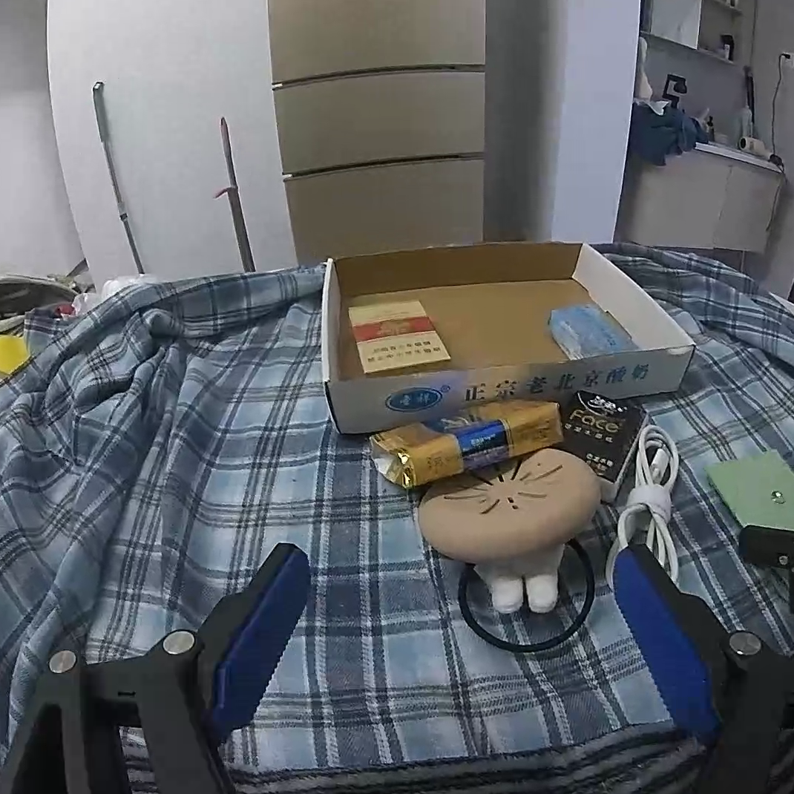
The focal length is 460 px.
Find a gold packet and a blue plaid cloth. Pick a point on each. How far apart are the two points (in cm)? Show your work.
Gold packet: at (415, 455), depth ≈ 19.5 cm
Blue plaid cloth: at (122, 486), depth ≈ 21.0 cm
Gap in the image plane ≈ 17.9 cm
Depth gap = 21.0 − 19.5 = 1.5 cm
Straight-line distance = √(gap in the image plane² + depth gap²) = √(17.9² + 1.5²) = 18.0 cm
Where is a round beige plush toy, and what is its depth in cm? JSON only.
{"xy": [509, 519], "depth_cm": 17.0}
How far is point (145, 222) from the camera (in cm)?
124.8
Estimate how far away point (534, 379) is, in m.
0.26
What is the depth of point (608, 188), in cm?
124.4
